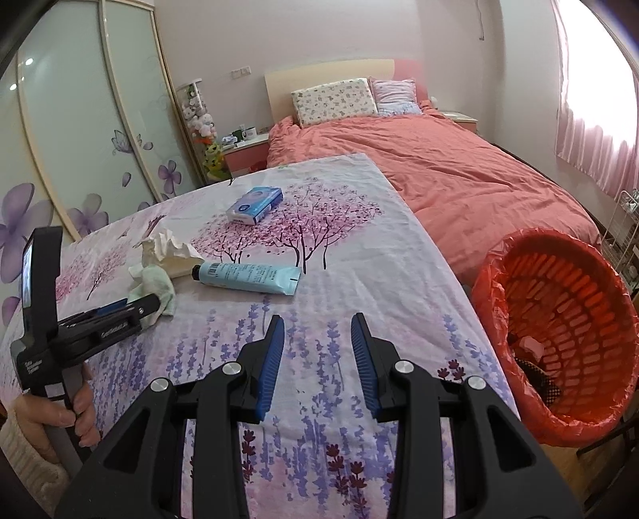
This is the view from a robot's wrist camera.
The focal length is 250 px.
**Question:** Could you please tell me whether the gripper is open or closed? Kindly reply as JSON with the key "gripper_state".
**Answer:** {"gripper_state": "open"}

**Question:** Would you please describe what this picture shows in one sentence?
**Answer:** A black two-jawed gripper reaches over a table with a floral cloth in a bedroom, with a bed, a wardrobe and a waste basket around it.

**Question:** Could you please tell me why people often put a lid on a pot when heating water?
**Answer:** A lid keeps heat in, so the water boils sooner.

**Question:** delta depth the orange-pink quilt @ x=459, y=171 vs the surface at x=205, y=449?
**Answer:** 33.6 inches

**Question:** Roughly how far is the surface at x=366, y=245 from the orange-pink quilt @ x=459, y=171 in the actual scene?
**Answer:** 36.8 inches

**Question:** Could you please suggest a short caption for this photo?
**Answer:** Gripper over a bedroom table

